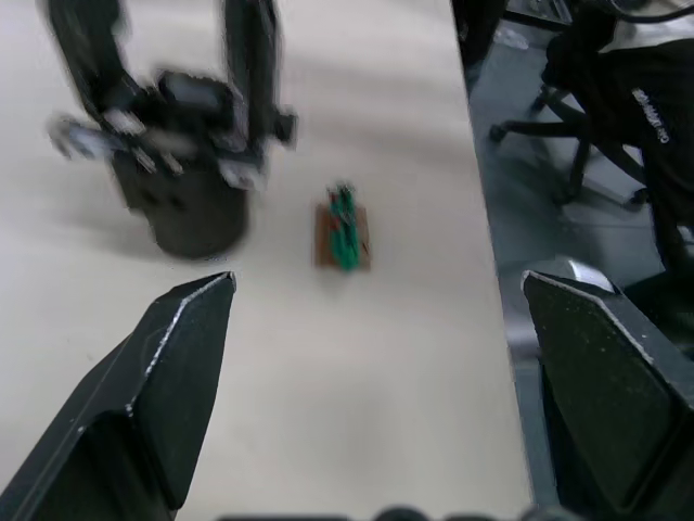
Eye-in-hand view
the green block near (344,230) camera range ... 8.2 inches.
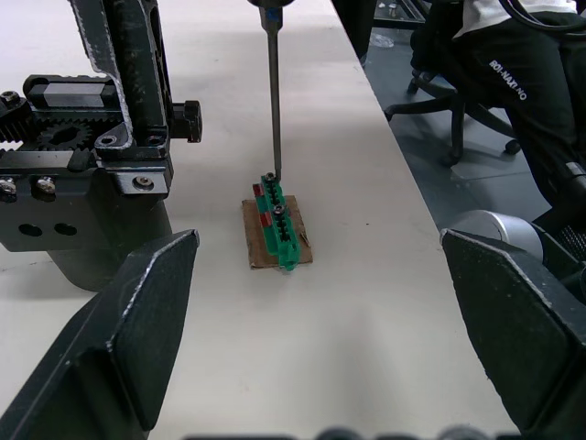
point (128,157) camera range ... 4.2 inches.
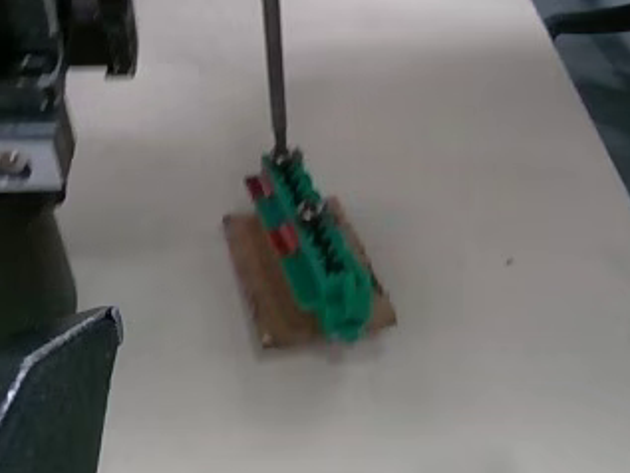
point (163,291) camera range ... 6.4 inches.
